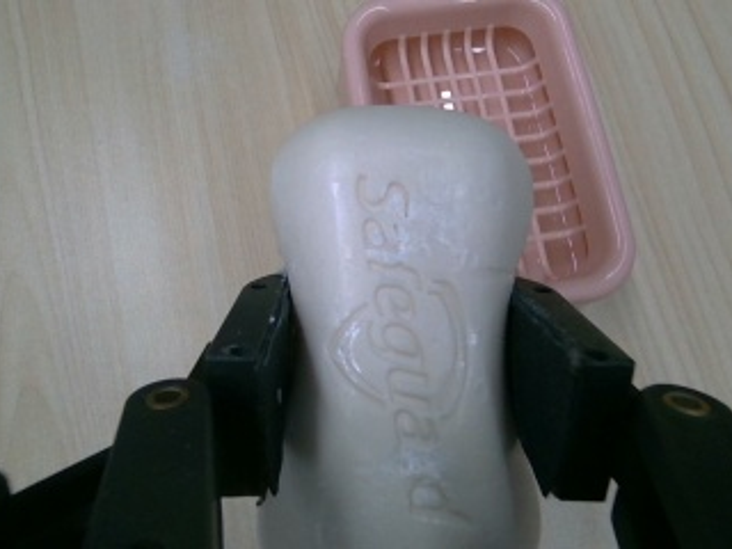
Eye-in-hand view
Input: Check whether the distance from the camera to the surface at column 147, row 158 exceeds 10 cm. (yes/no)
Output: yes
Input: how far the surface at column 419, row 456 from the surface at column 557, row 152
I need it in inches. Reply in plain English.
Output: The surface at column 419, row 456 and the surface at column 557, row 152 sit about 6.0 in from each other.
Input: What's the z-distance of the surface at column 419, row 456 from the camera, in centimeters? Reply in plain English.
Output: In camera coordinates, the surface at column 419, row 456 has a depth of 6.9 cm.
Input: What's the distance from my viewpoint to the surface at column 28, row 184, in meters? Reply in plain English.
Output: The z-distance from the camera to the surface at column 28, row 184 is 0.194 m.
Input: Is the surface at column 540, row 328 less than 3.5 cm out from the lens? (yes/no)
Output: no
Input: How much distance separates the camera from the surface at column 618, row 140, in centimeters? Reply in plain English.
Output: From the lens, the surface at column 618, row 140 is about 21.2 cm away.
